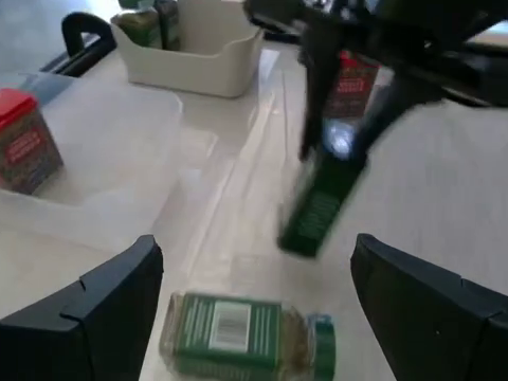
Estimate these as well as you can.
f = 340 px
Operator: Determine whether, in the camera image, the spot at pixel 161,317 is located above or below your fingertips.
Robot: below
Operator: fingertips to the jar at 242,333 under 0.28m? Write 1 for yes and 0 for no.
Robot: 1
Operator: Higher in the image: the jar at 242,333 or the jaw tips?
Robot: the jaw tips
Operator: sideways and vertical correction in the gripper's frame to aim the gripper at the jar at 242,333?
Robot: right: 0.001m / down: 0.097m
